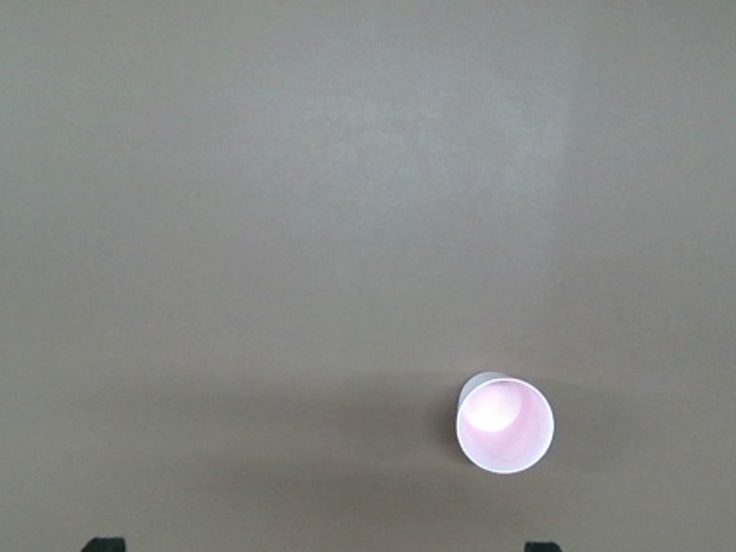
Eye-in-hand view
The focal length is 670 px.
Where along the depth axis is point 279,506, counting from the camera? I need it in cm. about 61.5cm
How much is the distance from the cup near 504,426 to point 44,324? I need it in cm. about 43.0cm
depth of the cup near 504,426
I need it in cm. about 60.3cm
Could you estimate how far point 470,438 is from the camera? I need it in cm. about 58.1cm
Quick check: how far is point 406,364 from point 606,518? I need it in cm. about 23.6cm
What distance is point 44,324 from the camera at? I need it in cm. about 61.0cm
Tell me the distance from the viewpoint to point 406,364. I need it in cm. about 60.3cm
